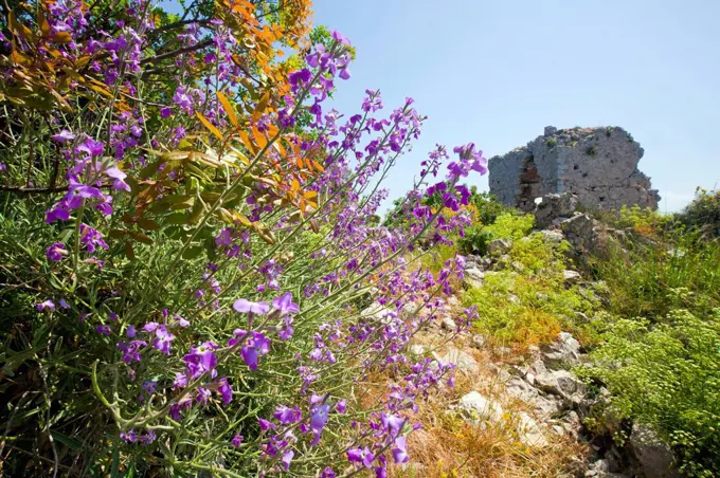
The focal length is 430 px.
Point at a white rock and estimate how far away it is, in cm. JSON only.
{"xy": [480, 408], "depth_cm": 212.5}
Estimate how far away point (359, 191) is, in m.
2.048
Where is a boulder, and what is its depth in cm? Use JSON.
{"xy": [560, 384], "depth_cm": 248.1}
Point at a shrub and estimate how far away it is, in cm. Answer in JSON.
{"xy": [531, 297], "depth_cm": 348.0}
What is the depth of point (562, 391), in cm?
244.3
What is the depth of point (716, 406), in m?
1.738
